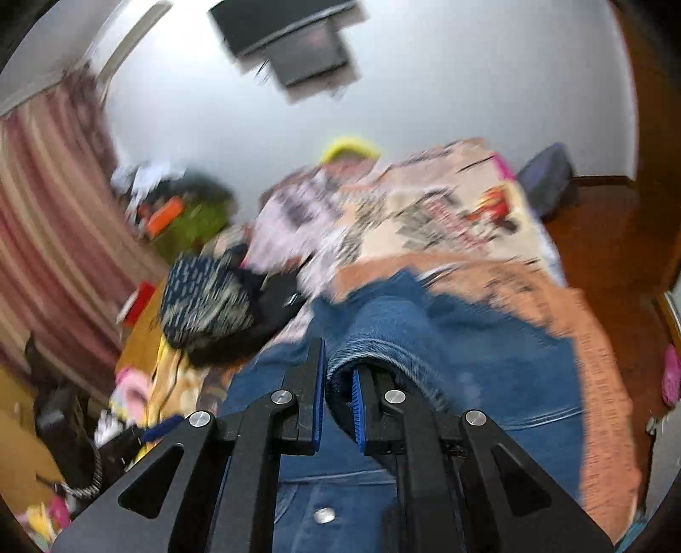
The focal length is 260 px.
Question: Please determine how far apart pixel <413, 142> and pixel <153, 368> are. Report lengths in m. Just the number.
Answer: 1.595

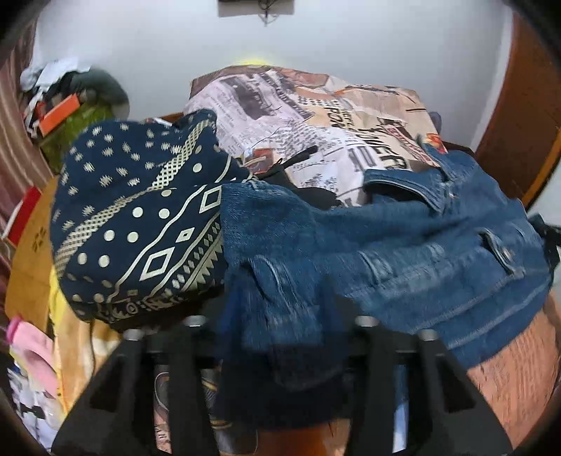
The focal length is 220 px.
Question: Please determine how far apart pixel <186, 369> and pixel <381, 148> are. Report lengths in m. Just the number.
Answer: 0.328

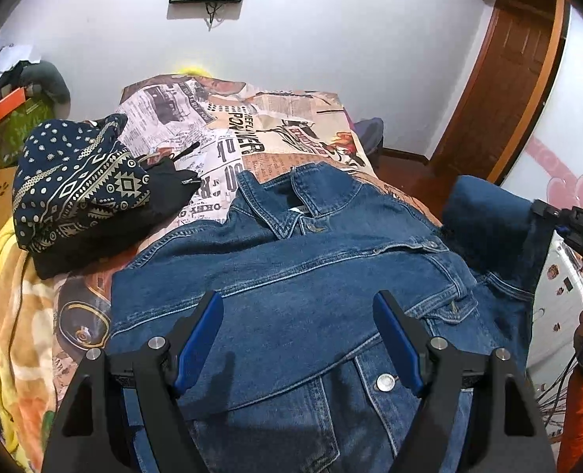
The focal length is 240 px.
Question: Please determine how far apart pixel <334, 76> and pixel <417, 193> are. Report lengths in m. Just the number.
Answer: 1.036

